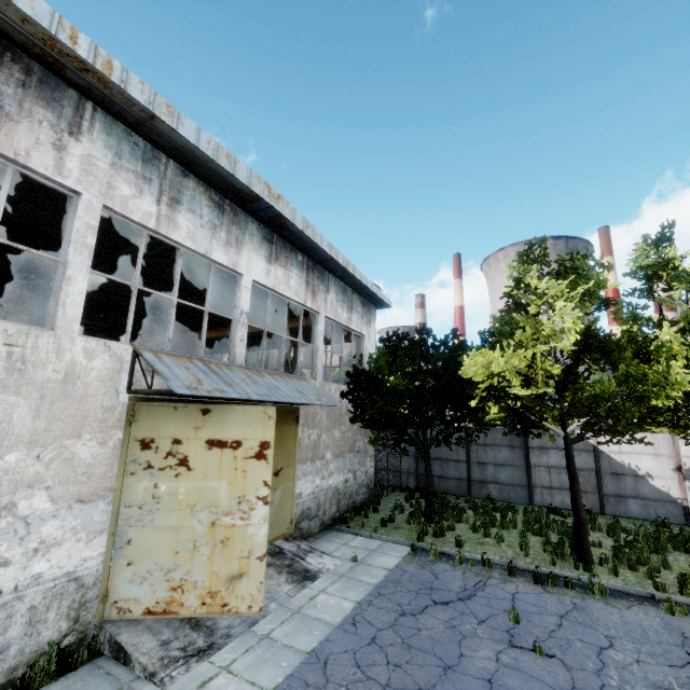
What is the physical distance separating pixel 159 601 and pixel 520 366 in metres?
11.3

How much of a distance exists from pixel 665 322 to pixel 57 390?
16638 mm

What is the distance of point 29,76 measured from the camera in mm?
5824

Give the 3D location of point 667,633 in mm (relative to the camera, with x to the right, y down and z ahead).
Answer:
(6398, 5714, 6836)

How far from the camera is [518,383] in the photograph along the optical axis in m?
11.0

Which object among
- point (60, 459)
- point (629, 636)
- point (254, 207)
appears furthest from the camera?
point (254, 207)

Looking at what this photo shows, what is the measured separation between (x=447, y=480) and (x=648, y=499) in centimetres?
865

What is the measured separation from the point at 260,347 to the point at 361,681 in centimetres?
1764

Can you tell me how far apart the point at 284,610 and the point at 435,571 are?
4224mm

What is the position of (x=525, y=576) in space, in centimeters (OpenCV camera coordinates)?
(489, 627, 935)

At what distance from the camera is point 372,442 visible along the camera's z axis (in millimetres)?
13281

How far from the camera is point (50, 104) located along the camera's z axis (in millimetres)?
6055

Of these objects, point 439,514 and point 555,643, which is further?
point 439,514

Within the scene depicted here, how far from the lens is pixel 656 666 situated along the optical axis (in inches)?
236

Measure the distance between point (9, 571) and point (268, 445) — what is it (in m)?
4.18

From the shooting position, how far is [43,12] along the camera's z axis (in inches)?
215

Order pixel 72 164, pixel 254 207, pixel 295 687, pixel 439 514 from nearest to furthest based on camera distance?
pixel 295 687, pixel 72 164, pixel 254 207, pixel 439 514

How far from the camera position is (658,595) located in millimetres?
8297

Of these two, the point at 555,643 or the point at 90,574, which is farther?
the point at 555,643

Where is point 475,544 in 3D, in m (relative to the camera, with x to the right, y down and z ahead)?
(4.40, 6.71, 11.58)

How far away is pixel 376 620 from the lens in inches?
281

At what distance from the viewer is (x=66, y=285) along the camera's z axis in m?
6.07

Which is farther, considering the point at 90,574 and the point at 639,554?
the point at 639,554
